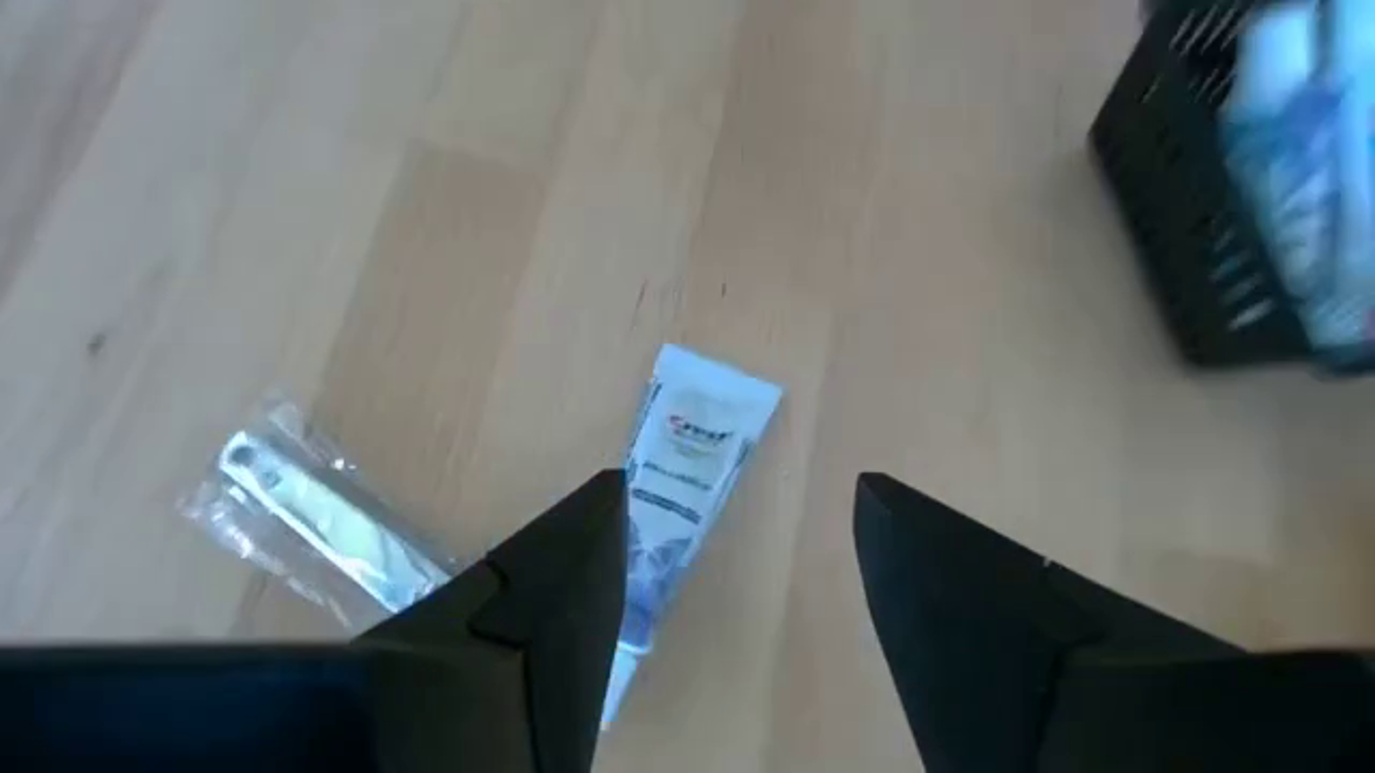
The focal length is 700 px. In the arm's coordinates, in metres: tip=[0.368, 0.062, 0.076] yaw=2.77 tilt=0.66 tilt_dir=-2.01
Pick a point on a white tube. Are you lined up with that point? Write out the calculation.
White tube: pixel (688, 464)
Spot straight below the gripper: (710, 538)
Error right in the image ≈ -0.005 m
Error up in the image ≈ 0.019 m
Image right, in the arm's axes = (cos(yaw), sin(yaw)) = (cos(2.77), sin(2.77)) = (-0.932, 0.363)
Image up, in the arm's axes = (-sin(yaw), cos(yaw)) = (-0.363, -0.932)
Move = error right × image right + error up × image up = -0.005 × (-0.932, 0.363) + 0.019 × (-0.363, -0.932) = (-0.002, -0.020) m
Target = tip + move = (0.368, 0.062) + (-0.002, -0.020) = (0.366, 0.042) m
Length of the move = √((-0.002)² + (-0.020)²) = 0.02010 m
Lined up (within 0.02 m)? 0.02010 ≥ 0.02, so no
